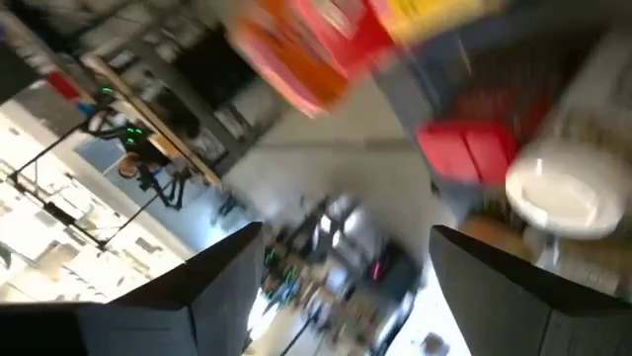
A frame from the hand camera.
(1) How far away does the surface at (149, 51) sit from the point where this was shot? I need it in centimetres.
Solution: 240.8 cm
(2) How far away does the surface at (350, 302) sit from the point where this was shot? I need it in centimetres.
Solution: 317.3 cm
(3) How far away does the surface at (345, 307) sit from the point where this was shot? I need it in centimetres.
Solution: 317.4 cm
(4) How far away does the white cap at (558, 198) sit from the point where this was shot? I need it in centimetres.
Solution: 14.3 cm
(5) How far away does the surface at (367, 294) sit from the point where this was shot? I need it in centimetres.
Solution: 318.5 cm
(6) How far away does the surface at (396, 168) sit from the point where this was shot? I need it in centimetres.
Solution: 200.4 cm
